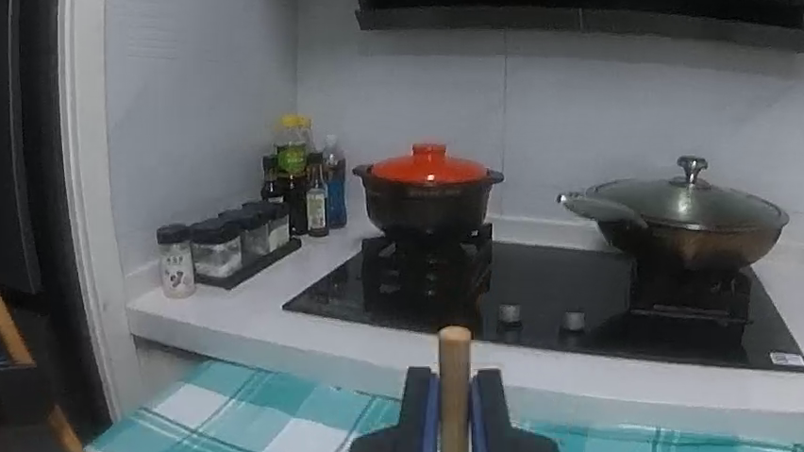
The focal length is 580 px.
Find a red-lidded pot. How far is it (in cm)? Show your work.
Position in the image: (420, 196)
Edges: (367, 214), (498, 171)
Size in pixels = √((498 − 367)² + (214 − 171)²) = 138 px
Actual size ≈ 22.4 cm
Depth = focal length × actual size / size in pixels = 580 × 22.4 / 138 = 94.1 cm
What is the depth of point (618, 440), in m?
0.62
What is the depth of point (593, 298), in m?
0.89
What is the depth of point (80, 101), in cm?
68.5
